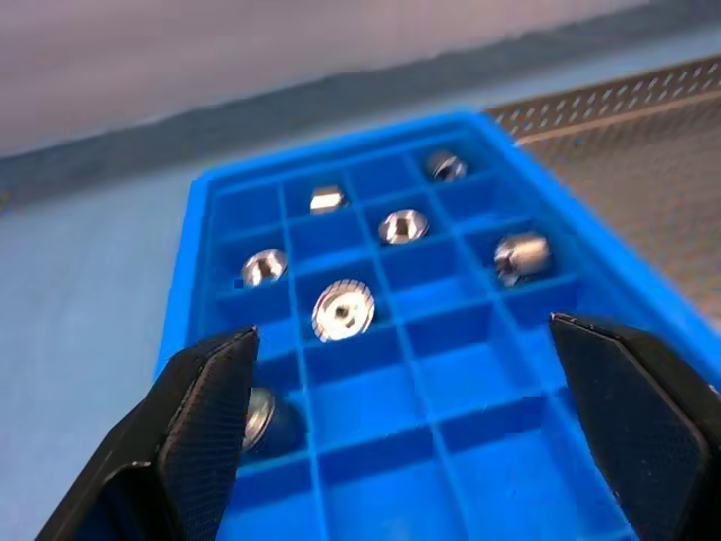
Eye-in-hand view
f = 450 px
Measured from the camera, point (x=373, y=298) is 25.1 cm away.
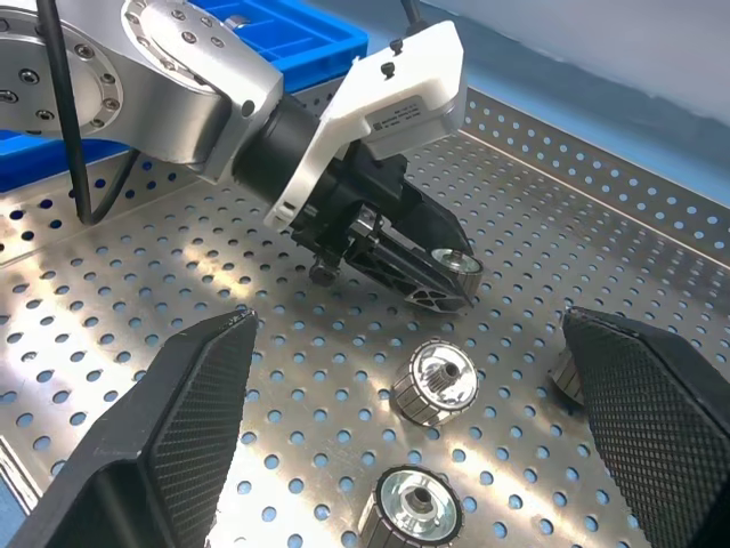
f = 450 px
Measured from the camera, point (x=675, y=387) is 6.7 cm away.
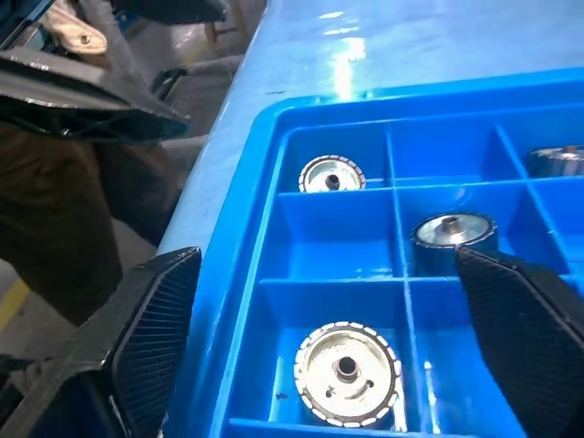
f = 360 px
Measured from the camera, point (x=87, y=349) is 6.0 cm away.
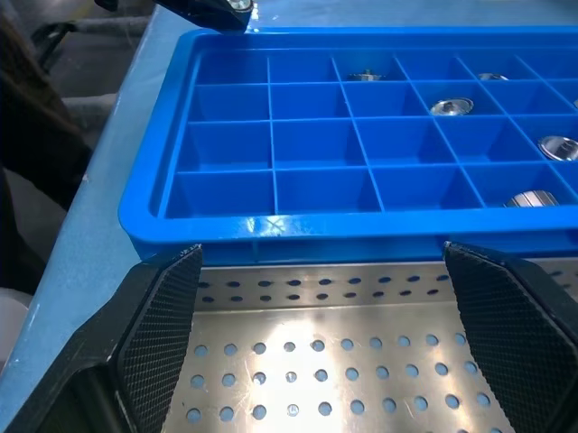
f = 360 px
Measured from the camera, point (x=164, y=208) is 16.1 cm away.
